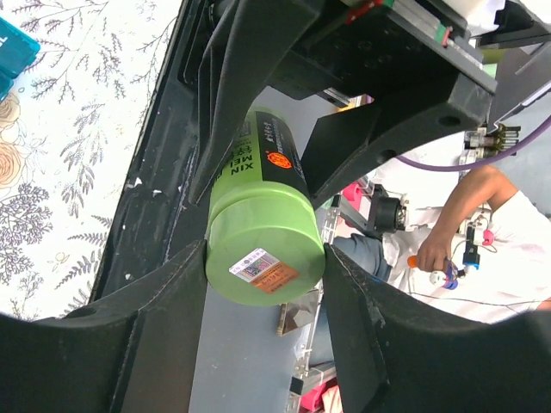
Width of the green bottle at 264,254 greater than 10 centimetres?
no

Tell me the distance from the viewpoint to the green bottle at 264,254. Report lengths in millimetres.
around 131 millimetres

